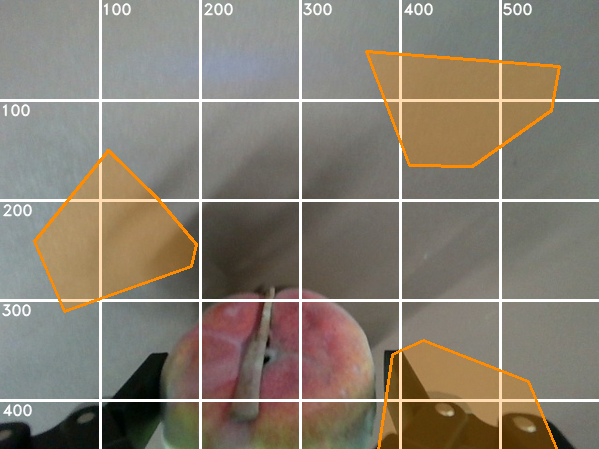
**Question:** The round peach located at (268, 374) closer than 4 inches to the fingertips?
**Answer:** yes

